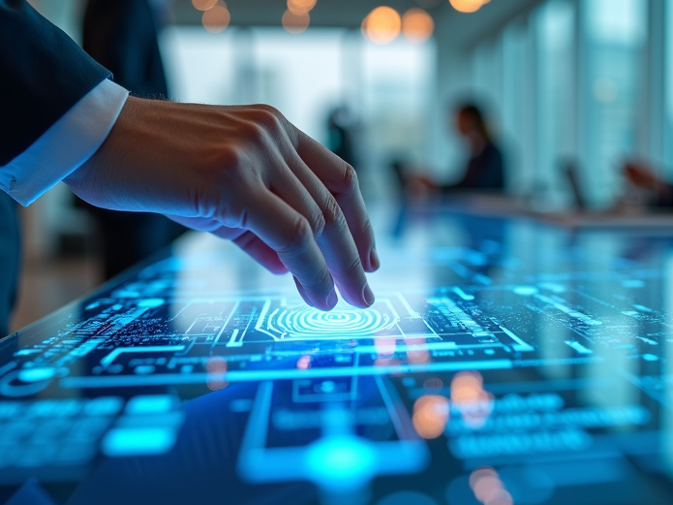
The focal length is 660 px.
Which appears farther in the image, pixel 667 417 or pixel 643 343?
pixel 643 343

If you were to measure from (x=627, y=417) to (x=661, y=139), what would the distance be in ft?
17.7

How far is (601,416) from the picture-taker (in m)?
0.35

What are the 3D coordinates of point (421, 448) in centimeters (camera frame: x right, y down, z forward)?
(4, 10, 32)

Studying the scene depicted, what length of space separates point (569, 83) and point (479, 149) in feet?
6.56

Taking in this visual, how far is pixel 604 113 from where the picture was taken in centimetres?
610

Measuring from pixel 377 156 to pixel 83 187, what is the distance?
392 inches

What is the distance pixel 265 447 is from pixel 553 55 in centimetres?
759

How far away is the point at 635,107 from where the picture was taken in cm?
539

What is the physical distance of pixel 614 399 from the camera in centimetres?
37

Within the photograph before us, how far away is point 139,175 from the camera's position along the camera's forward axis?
1.74 ft

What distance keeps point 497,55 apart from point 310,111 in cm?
288

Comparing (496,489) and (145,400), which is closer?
(496,489)

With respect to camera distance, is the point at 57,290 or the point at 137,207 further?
the point at 57,290

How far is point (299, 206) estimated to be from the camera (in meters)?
0.55

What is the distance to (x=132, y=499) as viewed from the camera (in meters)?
0.28

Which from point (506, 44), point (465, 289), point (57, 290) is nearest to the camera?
point (465, 289)

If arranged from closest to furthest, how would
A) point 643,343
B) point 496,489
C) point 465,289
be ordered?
point 496,489
point 643,343
point 465,289

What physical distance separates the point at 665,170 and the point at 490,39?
474 cm

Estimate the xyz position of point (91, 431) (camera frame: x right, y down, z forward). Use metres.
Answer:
(-0.13, 0.10, 0.36)

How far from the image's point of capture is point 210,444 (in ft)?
1.11

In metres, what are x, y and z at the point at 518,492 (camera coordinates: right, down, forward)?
(0.08, 0.10, 0.27)

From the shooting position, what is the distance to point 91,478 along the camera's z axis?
30 centimetres
